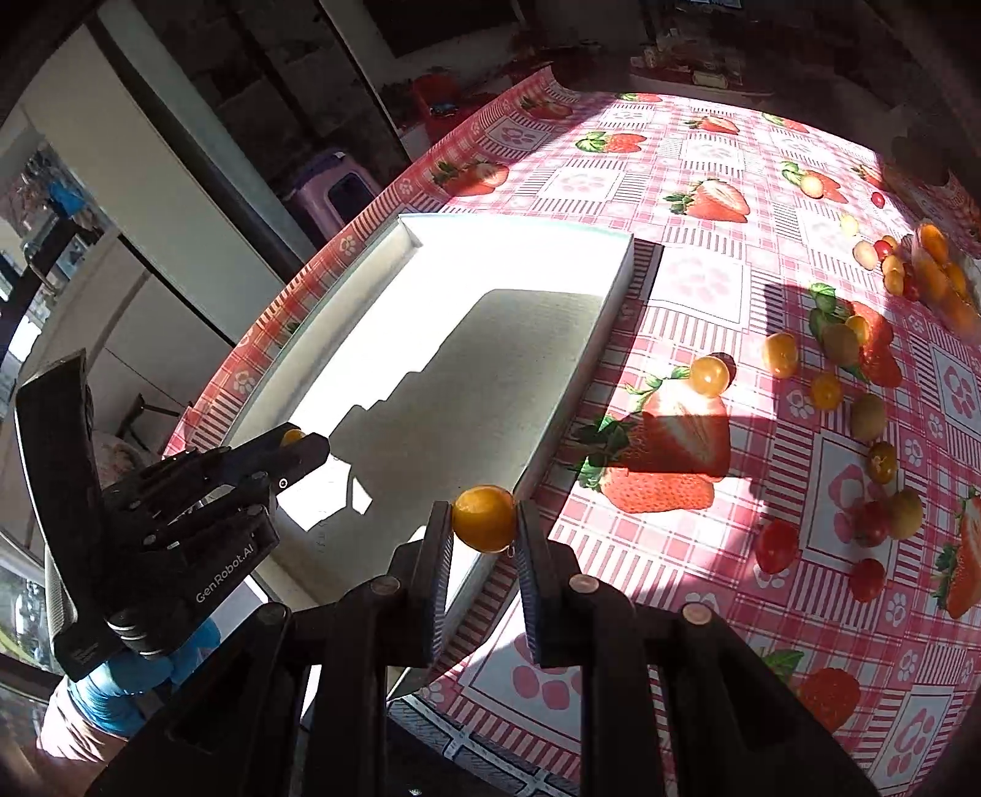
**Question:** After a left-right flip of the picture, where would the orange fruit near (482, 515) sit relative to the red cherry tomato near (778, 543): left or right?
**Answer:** right

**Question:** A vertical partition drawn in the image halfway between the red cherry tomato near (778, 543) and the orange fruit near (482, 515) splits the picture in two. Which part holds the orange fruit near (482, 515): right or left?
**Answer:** left

